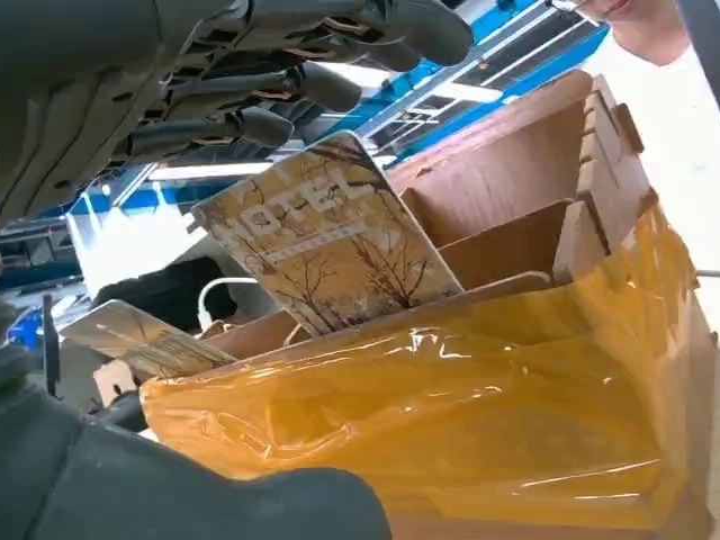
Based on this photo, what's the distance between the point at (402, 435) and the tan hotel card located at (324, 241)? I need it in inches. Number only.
2.3
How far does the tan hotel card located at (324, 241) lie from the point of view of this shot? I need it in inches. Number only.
4.8
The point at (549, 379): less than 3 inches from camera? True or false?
false
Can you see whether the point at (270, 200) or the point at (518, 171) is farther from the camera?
point at (518, 171)
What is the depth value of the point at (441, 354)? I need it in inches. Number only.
4.8
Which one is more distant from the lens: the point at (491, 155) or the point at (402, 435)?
point at (491, 155)
